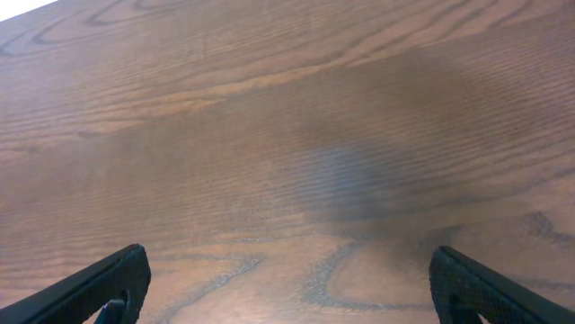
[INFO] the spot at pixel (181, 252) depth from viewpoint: 26.8cm
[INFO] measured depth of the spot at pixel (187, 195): 29.2cm
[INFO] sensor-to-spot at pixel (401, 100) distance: 27.6cm
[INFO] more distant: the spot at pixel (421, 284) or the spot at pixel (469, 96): the spot at pixel (469, 96)
